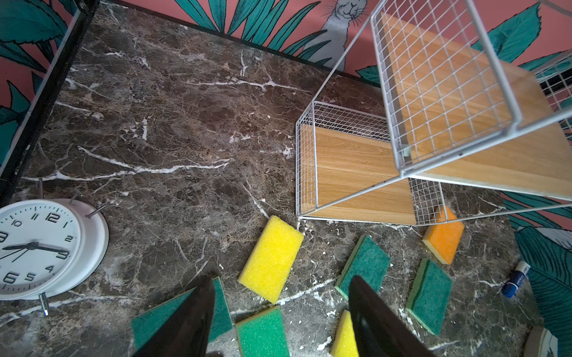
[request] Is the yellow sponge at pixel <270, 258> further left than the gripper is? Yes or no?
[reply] Yes.
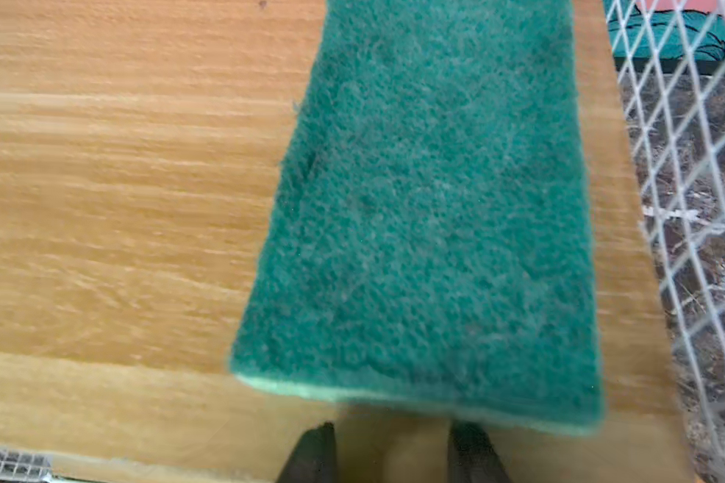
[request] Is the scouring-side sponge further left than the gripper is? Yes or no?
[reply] No.
